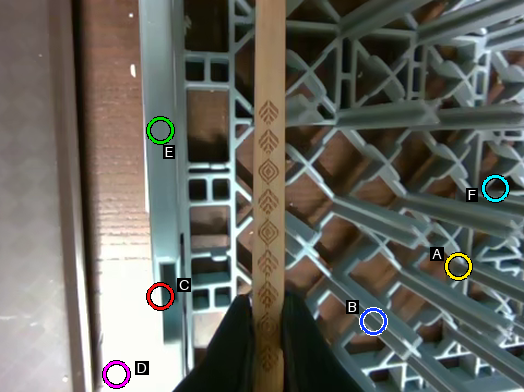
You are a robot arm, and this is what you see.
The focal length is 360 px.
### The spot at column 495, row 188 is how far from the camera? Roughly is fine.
0.26 m.

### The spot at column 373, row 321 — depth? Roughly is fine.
0.19 m.

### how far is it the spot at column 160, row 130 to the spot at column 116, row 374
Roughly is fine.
0.19 m.

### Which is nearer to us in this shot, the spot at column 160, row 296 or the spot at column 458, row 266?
The spot at column 160, row 296.

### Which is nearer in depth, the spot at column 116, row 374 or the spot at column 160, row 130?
The spot at column 160, row 130.

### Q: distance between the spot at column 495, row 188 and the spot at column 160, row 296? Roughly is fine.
0.25 m.

